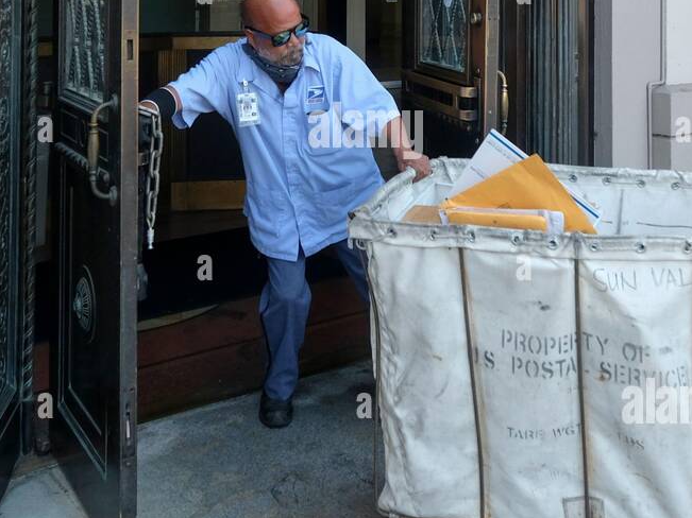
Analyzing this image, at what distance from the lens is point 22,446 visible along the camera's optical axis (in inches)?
155

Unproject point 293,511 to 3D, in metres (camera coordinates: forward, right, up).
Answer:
(3.62, -0.17, -0.82)

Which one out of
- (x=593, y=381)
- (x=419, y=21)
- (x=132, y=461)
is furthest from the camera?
(x=419, y=21)

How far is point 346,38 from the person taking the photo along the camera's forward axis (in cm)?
821

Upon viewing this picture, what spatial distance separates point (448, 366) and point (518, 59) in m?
2.42

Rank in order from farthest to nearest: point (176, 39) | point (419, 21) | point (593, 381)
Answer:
point (176, 39), point (419, 21), point (593, 381)

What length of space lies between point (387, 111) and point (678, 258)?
1.82 m

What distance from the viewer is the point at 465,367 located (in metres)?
2.78

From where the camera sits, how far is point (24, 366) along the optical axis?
3892mm

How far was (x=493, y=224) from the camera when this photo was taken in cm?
293

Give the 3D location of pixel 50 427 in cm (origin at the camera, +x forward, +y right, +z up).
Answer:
(401, -107, -61)

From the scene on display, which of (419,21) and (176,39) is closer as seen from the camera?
(419,21)

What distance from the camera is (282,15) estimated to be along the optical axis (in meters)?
3.93

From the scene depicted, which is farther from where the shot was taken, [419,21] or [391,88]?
[391,88]

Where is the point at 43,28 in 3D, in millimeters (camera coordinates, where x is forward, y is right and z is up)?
(7506, -2103, 1605)

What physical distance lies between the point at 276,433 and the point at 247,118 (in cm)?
122

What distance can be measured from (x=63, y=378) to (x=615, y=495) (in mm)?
2005

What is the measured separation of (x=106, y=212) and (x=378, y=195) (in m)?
0.81

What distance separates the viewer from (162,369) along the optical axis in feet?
16.0

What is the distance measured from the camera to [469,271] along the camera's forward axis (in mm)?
2736

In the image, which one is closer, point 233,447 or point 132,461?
point 132,461

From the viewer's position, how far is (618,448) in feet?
8.93

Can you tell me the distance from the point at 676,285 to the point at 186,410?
2.44 m
